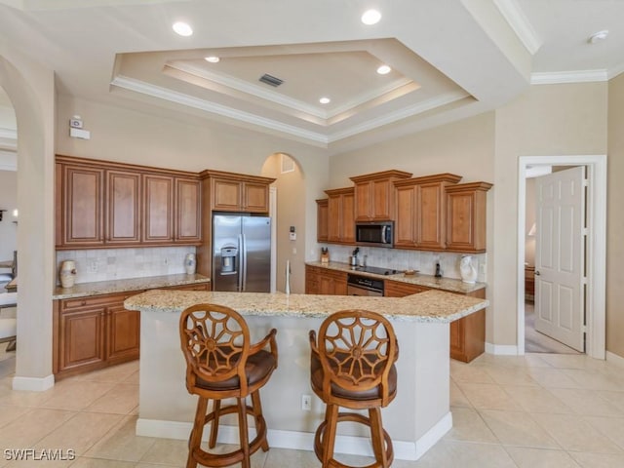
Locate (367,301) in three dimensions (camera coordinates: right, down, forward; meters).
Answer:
(0.40, 0.49, 2.18)

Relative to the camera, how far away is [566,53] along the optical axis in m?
3.22

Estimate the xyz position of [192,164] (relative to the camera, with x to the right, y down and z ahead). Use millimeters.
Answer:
(-1737, -1014, 4387)

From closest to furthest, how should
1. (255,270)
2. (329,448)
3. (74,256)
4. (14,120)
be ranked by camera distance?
(329,448) < (74,256) < (255,270) < (14,120)

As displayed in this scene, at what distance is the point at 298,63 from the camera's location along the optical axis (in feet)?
11.2

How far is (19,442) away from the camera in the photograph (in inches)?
86.5

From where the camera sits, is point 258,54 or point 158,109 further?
point 158,109

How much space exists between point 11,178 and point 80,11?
7.88 meters

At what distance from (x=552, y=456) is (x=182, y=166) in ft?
15.8

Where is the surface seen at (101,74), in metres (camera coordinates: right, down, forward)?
(-2.10, -1.59, 3.01)

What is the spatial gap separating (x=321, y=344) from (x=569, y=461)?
1.95 metres

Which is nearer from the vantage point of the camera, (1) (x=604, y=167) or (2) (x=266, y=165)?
(1) (x=604, y=167)

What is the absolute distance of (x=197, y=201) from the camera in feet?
13.8

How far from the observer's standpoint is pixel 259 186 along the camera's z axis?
4.57 metres

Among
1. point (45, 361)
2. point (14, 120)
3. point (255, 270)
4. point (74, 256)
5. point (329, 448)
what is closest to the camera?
point (329, 448)

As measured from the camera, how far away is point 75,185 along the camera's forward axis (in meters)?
3.30

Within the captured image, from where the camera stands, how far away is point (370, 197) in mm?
4695

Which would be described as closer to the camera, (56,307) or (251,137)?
(56,307)

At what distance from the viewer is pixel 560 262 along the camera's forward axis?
13.4 feet

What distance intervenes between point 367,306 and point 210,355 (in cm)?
104

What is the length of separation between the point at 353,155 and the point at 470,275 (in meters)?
2.98

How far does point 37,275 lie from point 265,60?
10.4 ft

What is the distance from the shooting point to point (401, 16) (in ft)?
7.14
